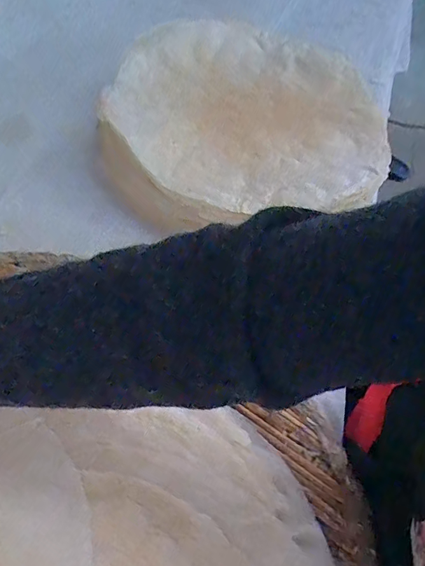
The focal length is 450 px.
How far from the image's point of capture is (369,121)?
66.9 cm

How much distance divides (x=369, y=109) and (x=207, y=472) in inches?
23.09

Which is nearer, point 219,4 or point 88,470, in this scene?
point 88,470

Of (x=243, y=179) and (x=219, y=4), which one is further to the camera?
(x=219, y=4)

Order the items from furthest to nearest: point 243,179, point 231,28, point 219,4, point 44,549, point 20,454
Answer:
1. point 219,4
2. point 231,28
3. point 243,179
4. point 20,454
5. point 44,549

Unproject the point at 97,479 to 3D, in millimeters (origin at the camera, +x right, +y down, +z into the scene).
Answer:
(-87, 149, 342)

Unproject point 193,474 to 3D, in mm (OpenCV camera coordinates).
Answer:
(-15, 156, 367)

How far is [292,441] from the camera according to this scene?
1.403ft

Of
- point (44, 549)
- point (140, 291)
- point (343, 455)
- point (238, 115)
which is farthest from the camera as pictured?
point (238, 115)

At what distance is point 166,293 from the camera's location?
22.9 cm

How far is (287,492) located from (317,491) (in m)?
0.034

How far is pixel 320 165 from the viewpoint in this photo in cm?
59.5

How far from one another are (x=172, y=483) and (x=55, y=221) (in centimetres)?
34.9

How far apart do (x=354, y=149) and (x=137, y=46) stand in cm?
34.3

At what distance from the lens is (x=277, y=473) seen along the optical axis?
1.293ft

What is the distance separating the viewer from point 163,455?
1.212ft

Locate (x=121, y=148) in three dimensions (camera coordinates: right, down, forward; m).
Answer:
(-0.110, -0.163, 0.545)

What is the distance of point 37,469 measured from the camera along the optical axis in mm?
341

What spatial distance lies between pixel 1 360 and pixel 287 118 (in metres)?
0.516

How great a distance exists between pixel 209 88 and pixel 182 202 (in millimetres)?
234

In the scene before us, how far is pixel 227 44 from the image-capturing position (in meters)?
0.693

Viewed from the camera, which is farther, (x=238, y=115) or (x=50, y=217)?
(x=238, y=115)

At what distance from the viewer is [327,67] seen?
0.668 metres
